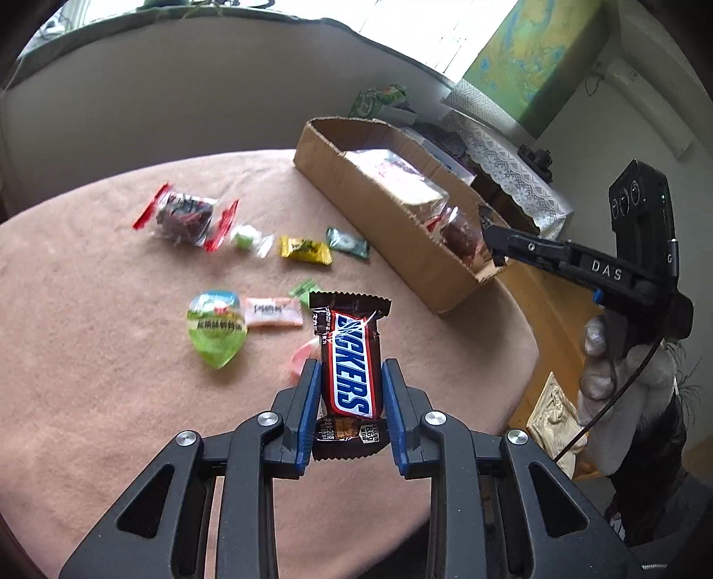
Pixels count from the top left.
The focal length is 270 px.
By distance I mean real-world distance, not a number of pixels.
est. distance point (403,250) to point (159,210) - 0.218m
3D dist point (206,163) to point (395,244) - 0.229m
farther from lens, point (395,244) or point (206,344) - Point (395,244)
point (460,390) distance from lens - 0.221m
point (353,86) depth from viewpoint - 0.688m
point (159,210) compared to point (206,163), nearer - Point (159,210)
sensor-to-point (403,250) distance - 0.247m
